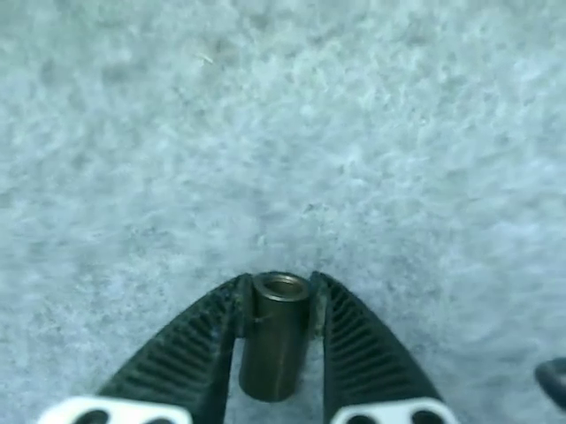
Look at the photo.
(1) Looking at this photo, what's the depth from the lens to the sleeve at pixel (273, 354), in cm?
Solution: I'd estimate 10.9 cm.
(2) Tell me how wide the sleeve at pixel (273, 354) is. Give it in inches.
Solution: Around 0.7 in across.
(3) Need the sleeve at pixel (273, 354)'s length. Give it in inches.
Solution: My estimate is 1.4 in.
